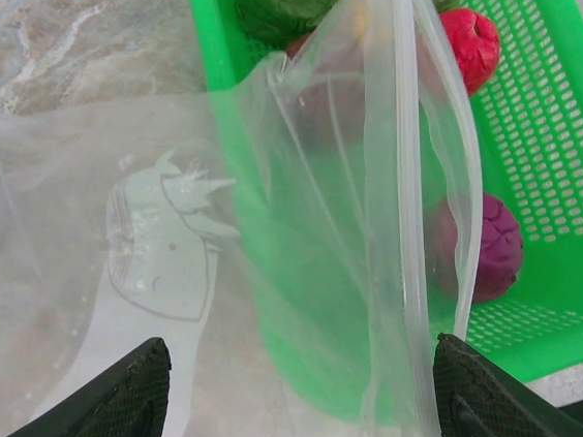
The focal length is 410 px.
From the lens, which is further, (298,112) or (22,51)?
(298,112)

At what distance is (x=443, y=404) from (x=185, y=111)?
282mm

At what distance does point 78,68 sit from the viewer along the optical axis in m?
0.306

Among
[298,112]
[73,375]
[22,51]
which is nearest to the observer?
[73,375]

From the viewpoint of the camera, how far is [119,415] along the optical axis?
7.1 centimetres

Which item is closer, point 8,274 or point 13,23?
point 8,274

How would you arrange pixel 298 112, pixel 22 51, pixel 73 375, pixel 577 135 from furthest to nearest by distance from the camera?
1. pixel 298 112
2. pixel 22 51
3. pixel 577 135
4. pixel 73 375

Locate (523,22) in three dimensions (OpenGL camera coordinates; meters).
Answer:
(0.177, 0.150, -0.304)

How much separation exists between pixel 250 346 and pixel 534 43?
30.4 cm

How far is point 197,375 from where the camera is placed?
0.885 ft

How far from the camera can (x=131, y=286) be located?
276 mm

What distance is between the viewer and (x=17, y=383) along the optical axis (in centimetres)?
25.0

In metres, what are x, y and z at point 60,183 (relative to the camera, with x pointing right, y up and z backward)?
(-0.162, 0.025, -0.284)

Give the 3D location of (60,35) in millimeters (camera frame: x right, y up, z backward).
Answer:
(-178, 141, -310)

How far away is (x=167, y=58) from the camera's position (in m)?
0.322

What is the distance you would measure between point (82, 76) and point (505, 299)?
0.360m

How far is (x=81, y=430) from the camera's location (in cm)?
6.0

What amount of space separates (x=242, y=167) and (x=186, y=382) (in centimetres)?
15.3

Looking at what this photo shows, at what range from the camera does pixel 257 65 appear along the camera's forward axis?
0.323m

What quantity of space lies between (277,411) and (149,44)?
0.959 feet

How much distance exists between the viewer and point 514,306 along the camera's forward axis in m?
0.283

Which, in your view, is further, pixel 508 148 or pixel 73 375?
pixel 508 148

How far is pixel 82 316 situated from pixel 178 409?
0.287 feet
